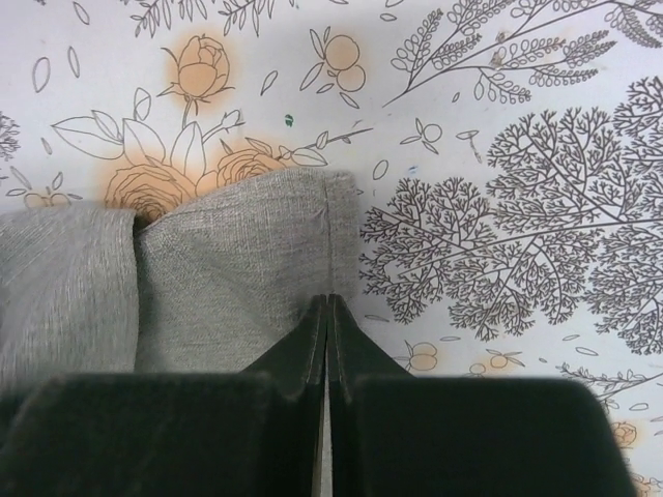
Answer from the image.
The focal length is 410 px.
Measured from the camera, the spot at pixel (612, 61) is 11 cm away.
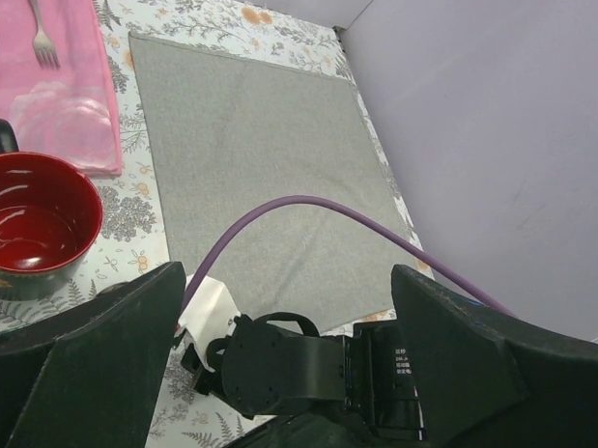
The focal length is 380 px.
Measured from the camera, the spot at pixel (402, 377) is 25 cm away.
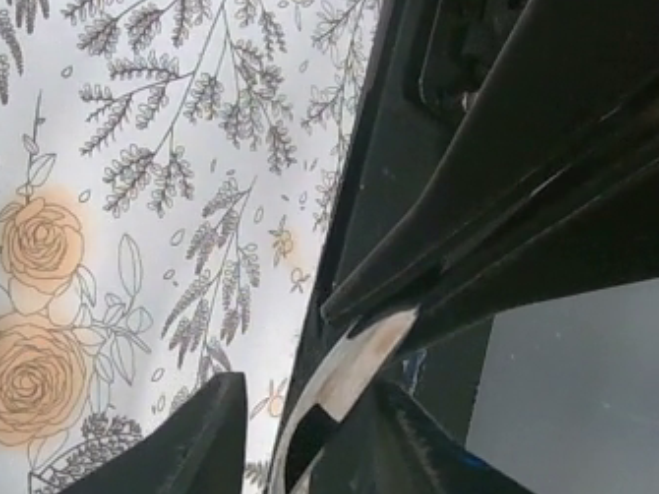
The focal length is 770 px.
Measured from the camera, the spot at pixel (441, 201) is 11 cm away.
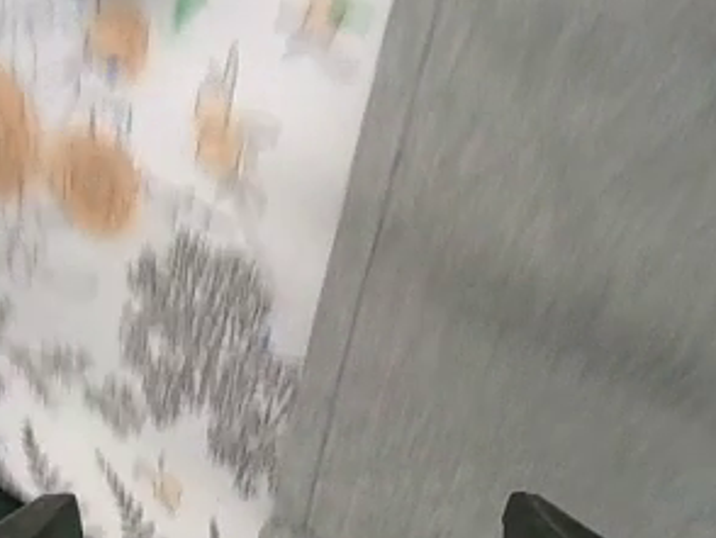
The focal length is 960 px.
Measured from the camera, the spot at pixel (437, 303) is 22 cm away.
